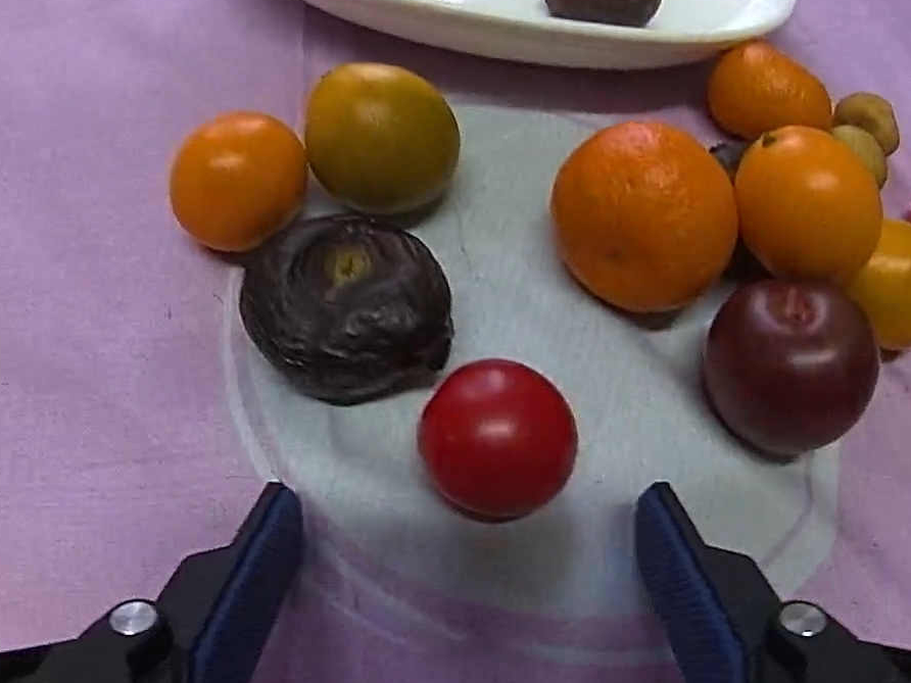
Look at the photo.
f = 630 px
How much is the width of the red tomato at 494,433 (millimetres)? 29
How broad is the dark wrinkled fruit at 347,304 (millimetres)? 43
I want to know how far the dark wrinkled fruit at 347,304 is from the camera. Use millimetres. 126
